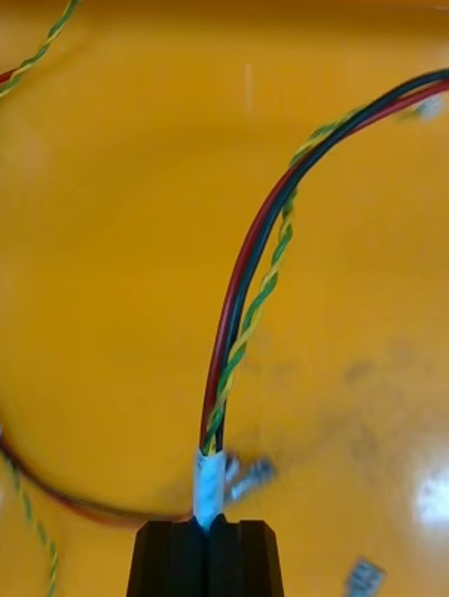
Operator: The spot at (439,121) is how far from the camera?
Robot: around 16.6 cm
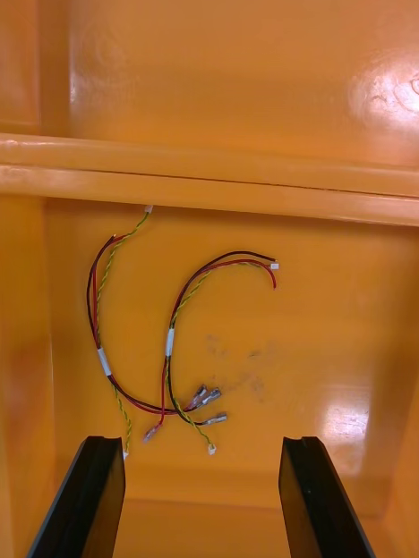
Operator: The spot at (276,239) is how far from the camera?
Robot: around 25.9 cm
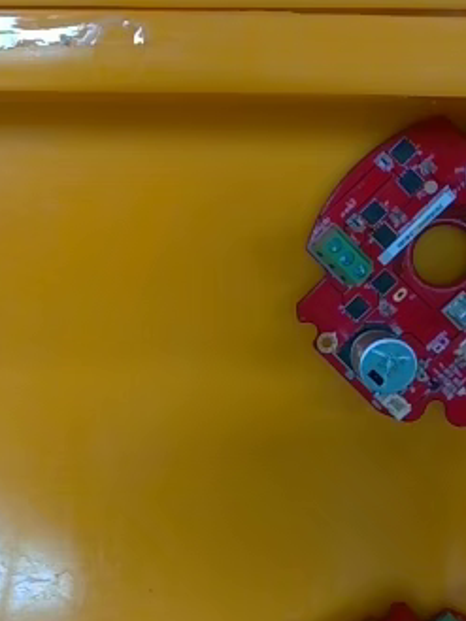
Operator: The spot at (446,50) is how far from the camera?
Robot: around 15.1 cm
